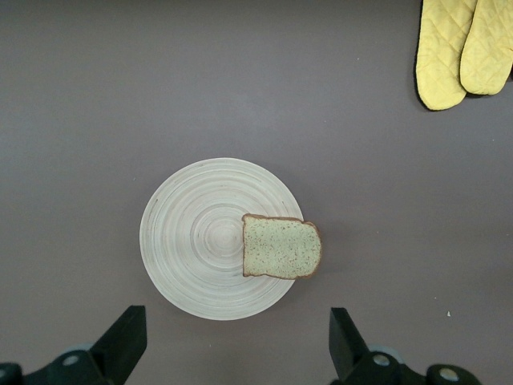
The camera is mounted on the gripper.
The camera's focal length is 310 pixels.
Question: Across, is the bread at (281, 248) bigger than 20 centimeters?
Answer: no

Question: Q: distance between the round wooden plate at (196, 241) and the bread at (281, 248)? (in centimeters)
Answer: 16.1 centimeters

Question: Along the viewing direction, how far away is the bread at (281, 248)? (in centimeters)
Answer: 55.0 centimeters

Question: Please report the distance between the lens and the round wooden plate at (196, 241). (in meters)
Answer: 0.585 meters

